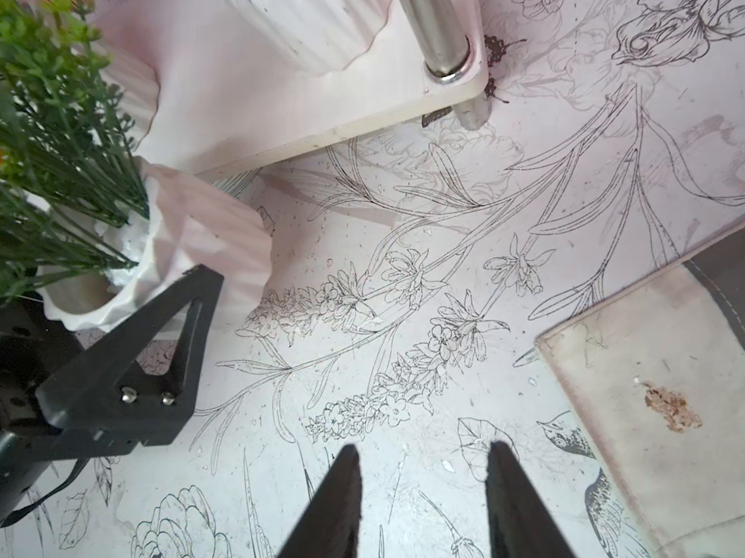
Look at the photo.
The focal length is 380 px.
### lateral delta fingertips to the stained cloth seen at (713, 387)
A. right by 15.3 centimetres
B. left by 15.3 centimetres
A. right by 15.3 centimetres

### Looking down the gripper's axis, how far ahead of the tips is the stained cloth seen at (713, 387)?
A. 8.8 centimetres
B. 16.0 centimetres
A. 8.8 centimetres

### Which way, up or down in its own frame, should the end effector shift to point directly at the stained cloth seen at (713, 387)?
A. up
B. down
B. down

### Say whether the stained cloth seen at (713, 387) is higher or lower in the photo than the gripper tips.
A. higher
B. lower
A. higher

